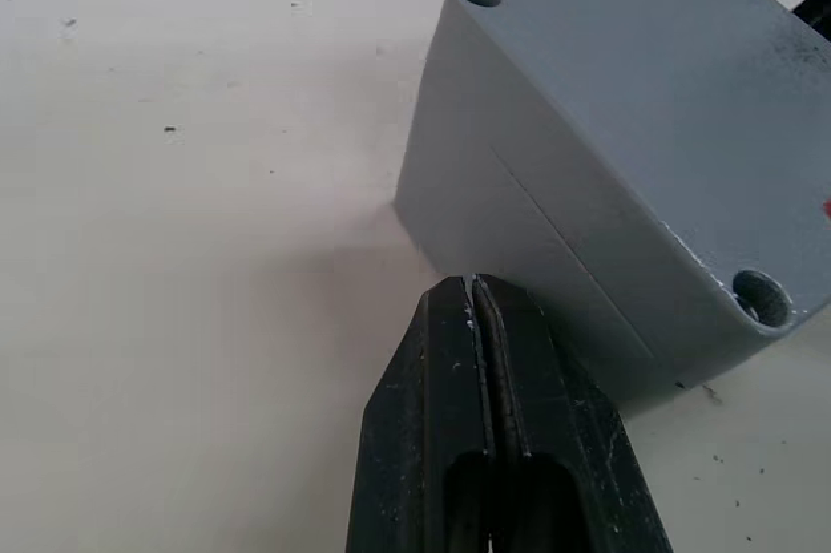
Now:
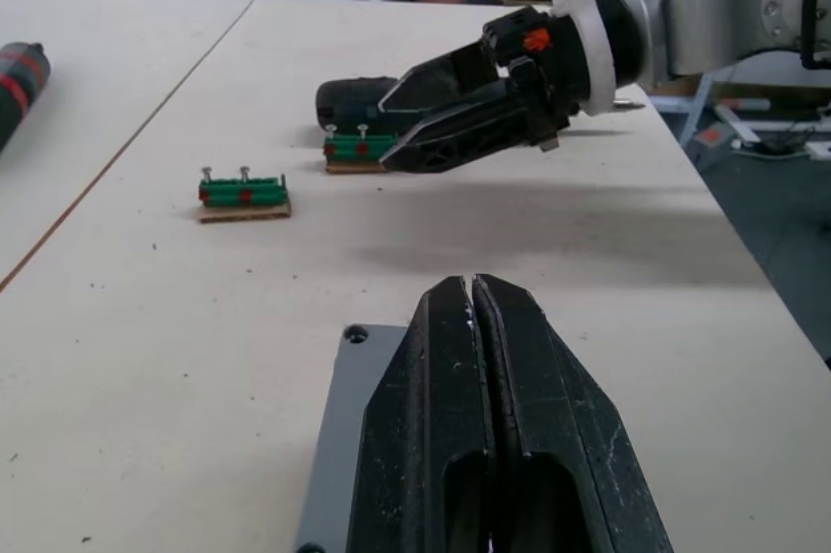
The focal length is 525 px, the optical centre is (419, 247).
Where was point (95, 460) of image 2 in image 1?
[181, 49]
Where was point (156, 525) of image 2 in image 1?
[263, 131]
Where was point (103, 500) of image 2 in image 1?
[193, 89]
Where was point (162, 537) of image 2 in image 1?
[273, 144]
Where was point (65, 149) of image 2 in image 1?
out of view
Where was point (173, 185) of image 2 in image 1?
out of view
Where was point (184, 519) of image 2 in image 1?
[299, 134]
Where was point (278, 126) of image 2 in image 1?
out of view
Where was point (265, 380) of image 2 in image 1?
[398, 30]
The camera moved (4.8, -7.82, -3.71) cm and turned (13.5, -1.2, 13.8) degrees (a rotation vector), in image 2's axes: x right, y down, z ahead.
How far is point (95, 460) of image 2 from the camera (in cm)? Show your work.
In image 1: (181, 49)
Lens distortion: small
With the camera's turn undone = (181, 49) rotated by (-13.5, 1.2, -13.8) degrees = (181, 238)
Shift in y = 238 − 460 = -222 px
Pixels from centre = 238 − 247 = -9 px
Depth = (focal length × move down − pixels from centre × move ahead) ÷ shift = (525 × (-7.82) − (-9) × (-3.71)) ÷ (-222) = (-4105.5 − 33.39) ÷ (-222) = -4138.89 ÷ (-222) = 18.6 cm
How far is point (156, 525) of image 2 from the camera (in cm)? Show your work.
In image 1: (263, 131)
Lens distortion: small
With the camera's turn undone = (263, 131) rotated by (-13.5, 1.2, -13.8) degrees = (269, 294)
Shift in y = 294 − 525 = -231 px
Pixels from centre = 294 − 247 = 47 px
Depth = (focal length × move down − pixels from centre × move ahead) ÷ shift = (525 × (-7.82) − 47 × (-3.71)) ÷ (-231) = (-4105.5 − (-174.37)) ÷ (-231) = -3931.13 ÷ (-231) = 17.0 cm
